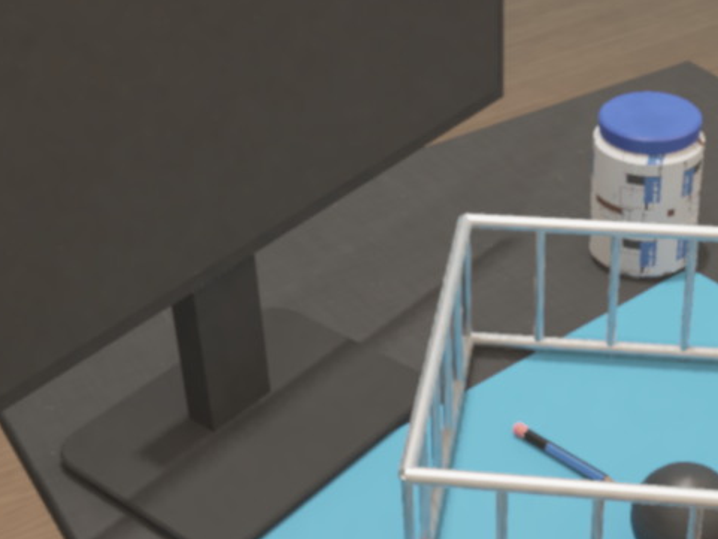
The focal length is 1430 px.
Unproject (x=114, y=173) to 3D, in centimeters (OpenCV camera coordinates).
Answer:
(-13.8, -5.4, 81.0)

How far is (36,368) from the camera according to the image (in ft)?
2.679

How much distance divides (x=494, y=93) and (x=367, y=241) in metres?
0.179

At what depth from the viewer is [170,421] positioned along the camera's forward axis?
3.242ft

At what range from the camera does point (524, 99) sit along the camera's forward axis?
9.281 feet

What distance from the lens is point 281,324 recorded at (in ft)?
3.525

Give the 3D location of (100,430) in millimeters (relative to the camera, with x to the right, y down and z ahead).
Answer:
(-177, 110, 985)

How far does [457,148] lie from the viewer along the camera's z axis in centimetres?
130.3

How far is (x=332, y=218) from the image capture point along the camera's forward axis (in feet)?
3.986

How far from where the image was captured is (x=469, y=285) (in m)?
1.022

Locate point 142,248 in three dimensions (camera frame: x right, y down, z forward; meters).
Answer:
(-0.128, -0.012, 0.848)

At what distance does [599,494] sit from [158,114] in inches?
12.86

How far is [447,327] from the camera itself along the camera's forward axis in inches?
34.96

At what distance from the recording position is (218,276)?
0.924 meters
